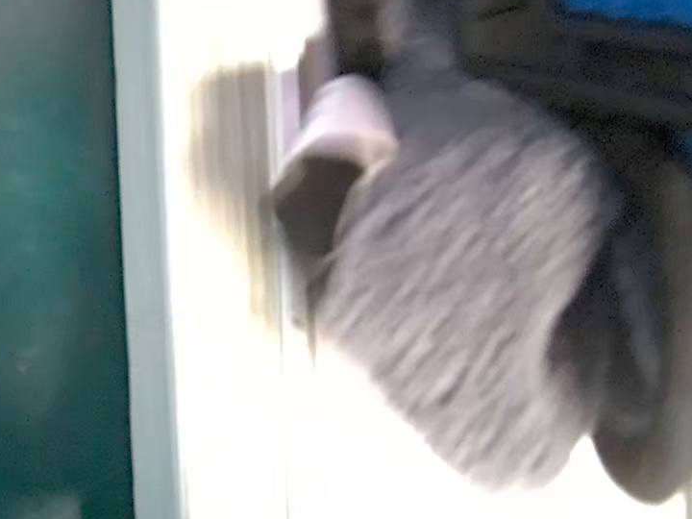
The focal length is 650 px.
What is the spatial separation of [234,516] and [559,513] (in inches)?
3.08

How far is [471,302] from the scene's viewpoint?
0.079 m

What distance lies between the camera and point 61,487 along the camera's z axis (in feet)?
0.295

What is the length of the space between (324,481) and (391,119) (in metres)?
0.057

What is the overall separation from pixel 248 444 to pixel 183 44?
0.168ft

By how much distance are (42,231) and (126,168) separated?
15 mm

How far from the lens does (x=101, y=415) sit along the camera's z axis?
0.093m

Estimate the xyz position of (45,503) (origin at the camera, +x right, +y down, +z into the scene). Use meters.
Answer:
(-0.044, 0.033, 0.089)

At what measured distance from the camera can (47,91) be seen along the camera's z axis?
86mm

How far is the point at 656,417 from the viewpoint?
0.078m

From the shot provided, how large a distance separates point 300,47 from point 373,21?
0.011 m

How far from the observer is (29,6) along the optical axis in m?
0.084

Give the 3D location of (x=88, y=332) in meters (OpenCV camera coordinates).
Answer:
(-0.038, 0.010, 0.091)

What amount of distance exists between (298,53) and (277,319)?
3.6 cm

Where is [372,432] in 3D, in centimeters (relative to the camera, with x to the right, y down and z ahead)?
(0.3, 2.7, 11.2)

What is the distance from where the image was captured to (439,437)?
81mm

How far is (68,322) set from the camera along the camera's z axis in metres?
0.089

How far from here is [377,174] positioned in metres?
0.079
